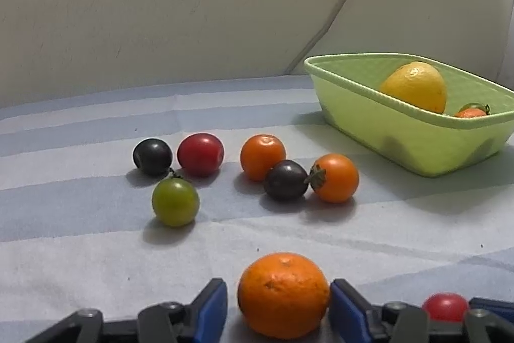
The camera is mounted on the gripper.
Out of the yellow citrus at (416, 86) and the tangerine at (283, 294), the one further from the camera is the yellow citrus.
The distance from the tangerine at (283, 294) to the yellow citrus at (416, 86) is 8.4 inches.
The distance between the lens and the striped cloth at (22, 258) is 6.7 inches.
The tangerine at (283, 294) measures 1.3 inches across.
